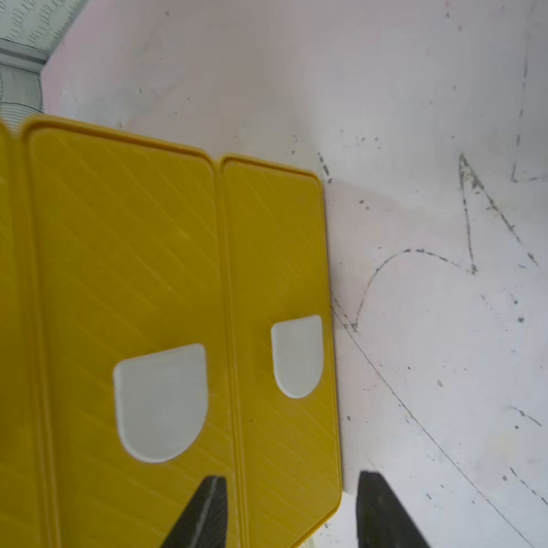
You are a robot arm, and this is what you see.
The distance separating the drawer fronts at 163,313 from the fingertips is 79 mm.
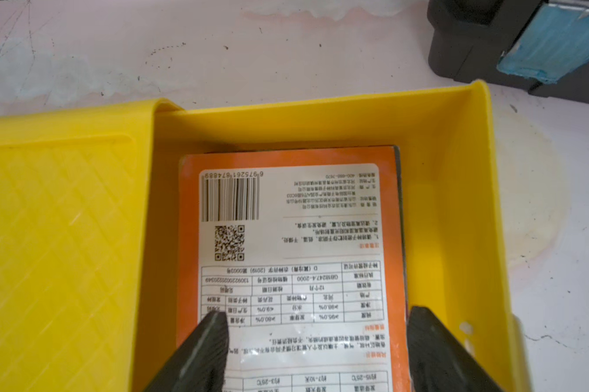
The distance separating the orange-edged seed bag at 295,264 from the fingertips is 52 mm.
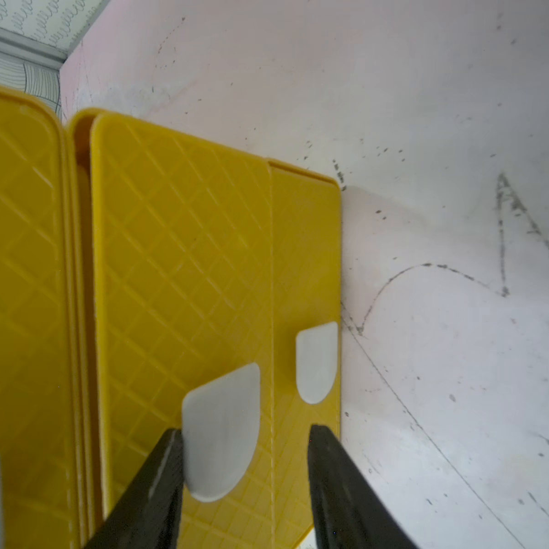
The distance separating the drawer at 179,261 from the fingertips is 57 mm.
